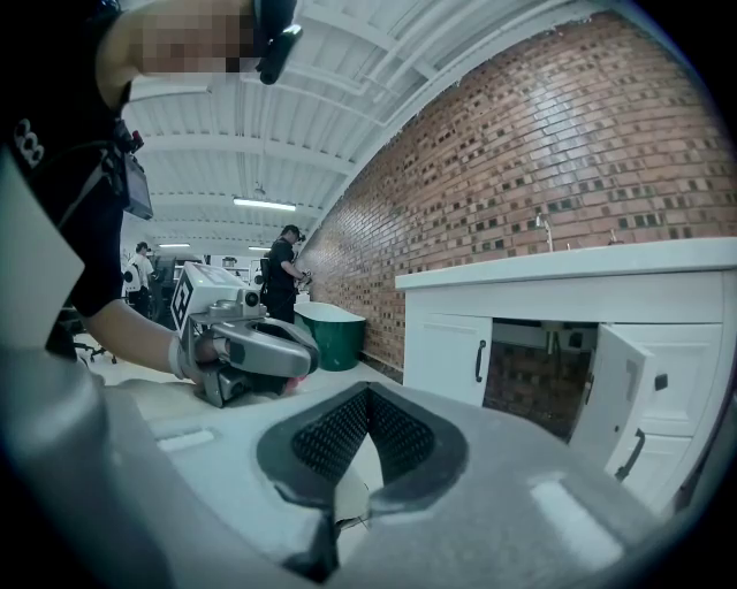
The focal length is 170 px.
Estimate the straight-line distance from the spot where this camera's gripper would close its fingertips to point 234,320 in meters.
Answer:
0.152

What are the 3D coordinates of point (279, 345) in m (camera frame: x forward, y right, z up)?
(0.134, -0.077, -0.044)

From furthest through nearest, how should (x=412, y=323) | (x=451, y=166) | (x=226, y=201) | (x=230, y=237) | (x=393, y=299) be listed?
(x=230, y=237), (x=226, y=201), (x=393, y=299), (x=451, y=166), (x=412, y=323)

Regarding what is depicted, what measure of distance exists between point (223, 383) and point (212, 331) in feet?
0.200

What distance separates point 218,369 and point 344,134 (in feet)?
9.389

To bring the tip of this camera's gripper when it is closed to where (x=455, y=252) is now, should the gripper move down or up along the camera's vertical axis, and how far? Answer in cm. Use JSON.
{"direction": "up", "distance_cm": 30.7}

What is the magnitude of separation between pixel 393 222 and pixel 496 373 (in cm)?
138.9

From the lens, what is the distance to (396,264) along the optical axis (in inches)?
57.54

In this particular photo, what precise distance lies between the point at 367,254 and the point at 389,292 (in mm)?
572

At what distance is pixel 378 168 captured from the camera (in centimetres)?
174.1

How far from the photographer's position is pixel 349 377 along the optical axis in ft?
4.878

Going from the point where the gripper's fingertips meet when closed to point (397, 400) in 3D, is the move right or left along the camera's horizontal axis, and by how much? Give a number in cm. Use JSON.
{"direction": "right", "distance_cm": 2.2}

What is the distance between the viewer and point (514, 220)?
68.6 centimetres

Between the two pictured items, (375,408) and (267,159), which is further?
(267,159)

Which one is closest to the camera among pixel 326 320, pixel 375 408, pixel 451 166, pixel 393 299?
pixel 375 408

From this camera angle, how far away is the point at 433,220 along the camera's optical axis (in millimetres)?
1130

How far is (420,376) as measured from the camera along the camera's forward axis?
618 millimetres

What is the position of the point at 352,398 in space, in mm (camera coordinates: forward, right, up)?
(91, -10, -60)

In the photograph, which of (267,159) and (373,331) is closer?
(373,331)

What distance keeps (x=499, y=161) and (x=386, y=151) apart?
4.449 ft

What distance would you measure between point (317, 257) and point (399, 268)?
2671mm

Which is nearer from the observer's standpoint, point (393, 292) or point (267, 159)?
point (393, 292)

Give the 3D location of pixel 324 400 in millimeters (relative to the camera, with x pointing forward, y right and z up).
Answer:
(81, -24, -56)

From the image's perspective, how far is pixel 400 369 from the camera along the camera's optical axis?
1.362 metres

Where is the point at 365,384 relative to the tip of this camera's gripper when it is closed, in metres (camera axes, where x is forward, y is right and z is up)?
(-0.004, 0.004, -0.005)

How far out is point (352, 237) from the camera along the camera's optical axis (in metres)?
2.199

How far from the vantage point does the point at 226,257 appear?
454.5 centimetres
